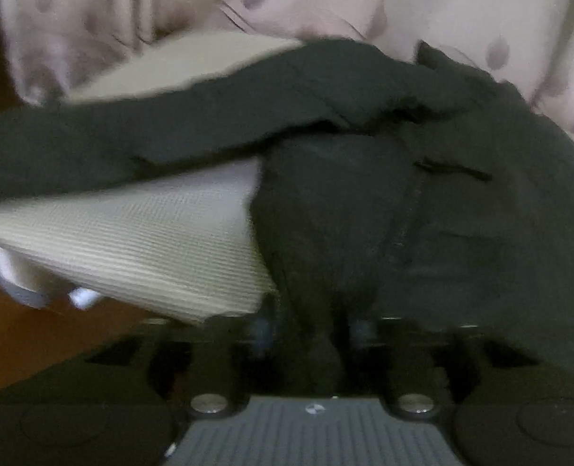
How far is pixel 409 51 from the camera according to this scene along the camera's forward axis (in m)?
0.63

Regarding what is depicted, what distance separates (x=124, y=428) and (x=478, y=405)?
6.7 cm

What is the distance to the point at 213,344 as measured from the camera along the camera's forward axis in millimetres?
86

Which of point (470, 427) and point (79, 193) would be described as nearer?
point (470, 427)

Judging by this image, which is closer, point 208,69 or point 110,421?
point 110,421

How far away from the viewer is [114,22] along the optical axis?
0.60 metres

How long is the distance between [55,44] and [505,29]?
3.511 feet

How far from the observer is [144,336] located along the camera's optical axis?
8.9 centimetres

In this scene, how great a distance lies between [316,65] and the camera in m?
0.32

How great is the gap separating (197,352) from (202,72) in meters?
0.45

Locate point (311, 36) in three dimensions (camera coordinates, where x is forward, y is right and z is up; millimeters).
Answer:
(658, 46, 409)

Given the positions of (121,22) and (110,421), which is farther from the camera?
(121,22)

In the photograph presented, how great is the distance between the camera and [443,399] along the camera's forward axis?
0.06 m

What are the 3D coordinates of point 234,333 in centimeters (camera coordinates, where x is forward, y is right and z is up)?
(9.3, -1.5, -2.7)

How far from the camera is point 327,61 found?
324 millimetres

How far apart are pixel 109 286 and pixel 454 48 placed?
29.41 inches

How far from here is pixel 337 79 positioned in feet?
1.02

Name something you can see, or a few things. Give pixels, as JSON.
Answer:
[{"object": "dark jacket", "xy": [460, 209]}, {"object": "cream cushion", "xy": [138, 242]}]
